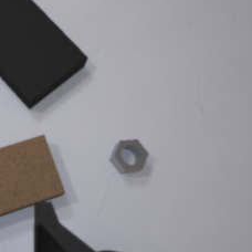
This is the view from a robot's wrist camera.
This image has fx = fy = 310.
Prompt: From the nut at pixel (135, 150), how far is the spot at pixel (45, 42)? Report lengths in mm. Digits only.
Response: 151

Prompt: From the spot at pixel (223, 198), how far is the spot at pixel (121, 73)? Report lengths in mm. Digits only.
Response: 176

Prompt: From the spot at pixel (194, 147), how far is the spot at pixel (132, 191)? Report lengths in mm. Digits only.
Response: 89

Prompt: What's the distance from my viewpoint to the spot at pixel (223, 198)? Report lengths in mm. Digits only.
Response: 372

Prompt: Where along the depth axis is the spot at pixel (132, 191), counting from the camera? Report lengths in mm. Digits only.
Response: 340

